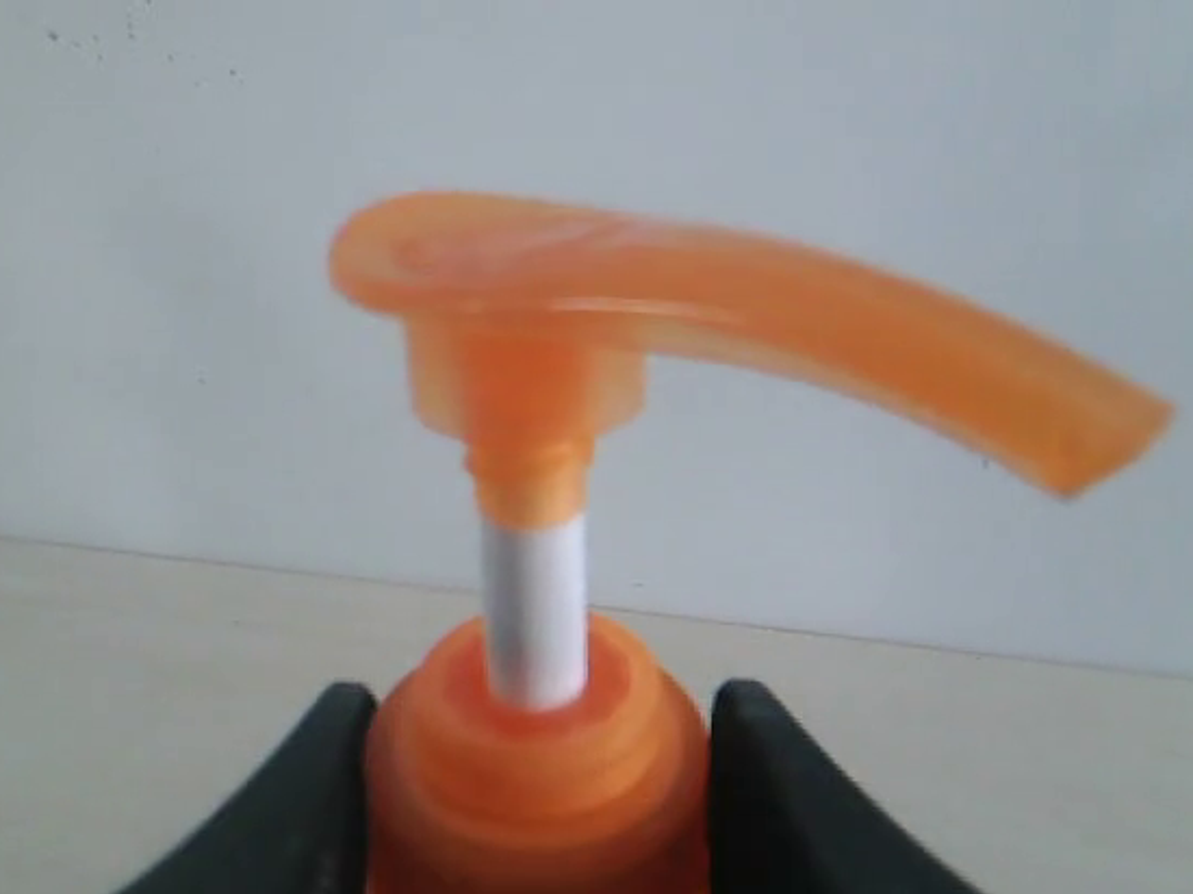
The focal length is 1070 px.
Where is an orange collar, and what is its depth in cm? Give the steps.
Location: (541, 849)
Endpoints: (372, 829), (704, 822)
Apparent span = √((704 - 372)² + (829 - 822)²) = 332 px
Actual span ≈ 3.1 cm
Distance = focal length · actual span / apparent span = 1070 · 3.1 / 332 = 10.0 cm
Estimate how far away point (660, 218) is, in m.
0.432
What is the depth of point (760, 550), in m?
0.519
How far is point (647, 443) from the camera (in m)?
0.503
